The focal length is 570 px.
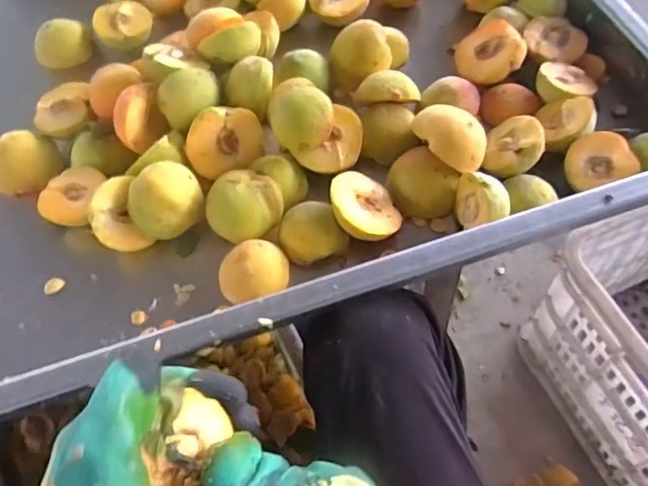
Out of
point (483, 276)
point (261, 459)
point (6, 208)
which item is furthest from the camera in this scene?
point (483, 276)

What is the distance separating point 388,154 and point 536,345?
0.521 meters

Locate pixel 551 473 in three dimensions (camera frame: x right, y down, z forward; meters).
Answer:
(0.300, 0.303, 0.746)

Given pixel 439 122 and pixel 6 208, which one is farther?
pixel 6 208

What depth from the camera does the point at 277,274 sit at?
45.9 centimetres

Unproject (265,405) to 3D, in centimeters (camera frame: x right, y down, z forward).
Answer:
(-6.5, 18.0, 63.1)

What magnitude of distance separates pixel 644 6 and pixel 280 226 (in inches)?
44.72

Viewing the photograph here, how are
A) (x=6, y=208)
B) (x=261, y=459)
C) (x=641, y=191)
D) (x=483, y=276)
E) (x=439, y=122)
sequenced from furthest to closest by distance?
(x=483, y=276), (x=6, y=208), (x=439, y=122), (x=641, y=191), (x=261, y=459)

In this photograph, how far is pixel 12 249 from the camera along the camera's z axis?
515mm

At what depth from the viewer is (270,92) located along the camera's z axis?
50.6cm

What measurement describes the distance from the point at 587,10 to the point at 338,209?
0.348 meters

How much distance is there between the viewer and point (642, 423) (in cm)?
61.0

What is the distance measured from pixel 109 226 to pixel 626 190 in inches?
16.40

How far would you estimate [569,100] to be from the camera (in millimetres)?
504

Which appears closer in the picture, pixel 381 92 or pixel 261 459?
pixel 261 459

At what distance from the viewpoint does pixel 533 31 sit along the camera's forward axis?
559mm

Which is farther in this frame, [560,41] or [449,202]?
[560,41]

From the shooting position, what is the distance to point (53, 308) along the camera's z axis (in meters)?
0.487

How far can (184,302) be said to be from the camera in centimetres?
47.2

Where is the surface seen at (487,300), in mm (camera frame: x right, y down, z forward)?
(255, 90, 881)

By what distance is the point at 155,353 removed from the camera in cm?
39.8

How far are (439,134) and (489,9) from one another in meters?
0.207

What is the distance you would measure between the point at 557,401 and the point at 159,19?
719 millimetres
